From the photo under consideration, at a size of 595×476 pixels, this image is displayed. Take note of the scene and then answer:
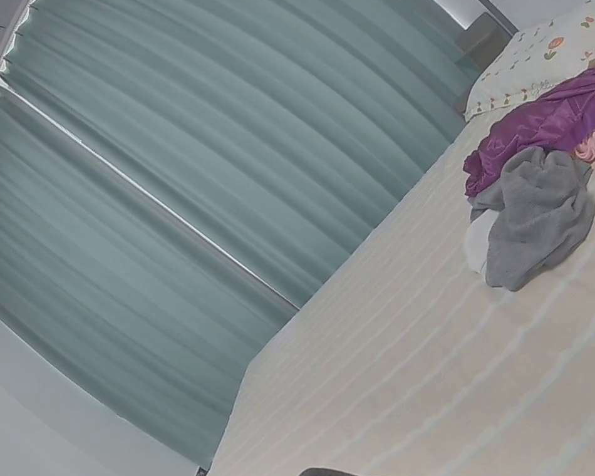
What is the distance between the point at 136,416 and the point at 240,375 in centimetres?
101.5

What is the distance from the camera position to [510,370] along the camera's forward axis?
1.016ft

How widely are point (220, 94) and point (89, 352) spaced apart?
6.205ft

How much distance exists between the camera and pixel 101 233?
1773 mm

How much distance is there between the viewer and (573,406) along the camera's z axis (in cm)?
21.5

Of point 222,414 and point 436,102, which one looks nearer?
point 436,102

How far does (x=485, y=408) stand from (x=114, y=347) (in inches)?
88.93

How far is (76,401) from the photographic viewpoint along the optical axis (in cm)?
190.4

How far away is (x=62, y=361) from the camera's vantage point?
199.7 centimetres

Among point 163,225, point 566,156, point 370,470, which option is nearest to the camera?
point 370,470

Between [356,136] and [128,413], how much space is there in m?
2.432

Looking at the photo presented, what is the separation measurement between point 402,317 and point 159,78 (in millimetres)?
1664

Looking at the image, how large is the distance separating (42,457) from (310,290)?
2278 mm

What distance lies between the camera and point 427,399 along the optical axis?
0.387 m

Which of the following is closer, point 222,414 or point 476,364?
point 476,364

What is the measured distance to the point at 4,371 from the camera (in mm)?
1686

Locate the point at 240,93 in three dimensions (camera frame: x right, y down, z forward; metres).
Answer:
(-0.270, -0.720, 1.583)

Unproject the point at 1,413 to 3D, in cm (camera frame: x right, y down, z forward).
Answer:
(-216.8, 111.3, 157.0)

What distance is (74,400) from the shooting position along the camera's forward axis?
1.902 meters

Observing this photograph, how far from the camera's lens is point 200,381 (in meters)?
1.930

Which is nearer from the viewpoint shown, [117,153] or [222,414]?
[117,153]

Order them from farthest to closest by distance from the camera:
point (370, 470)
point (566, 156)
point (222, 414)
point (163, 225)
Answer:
point (222, 414) → point (163, 225) → point (566, 156) → point (370, 470)

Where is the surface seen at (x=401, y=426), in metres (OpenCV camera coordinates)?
(0.147, 0.252, 0.383)
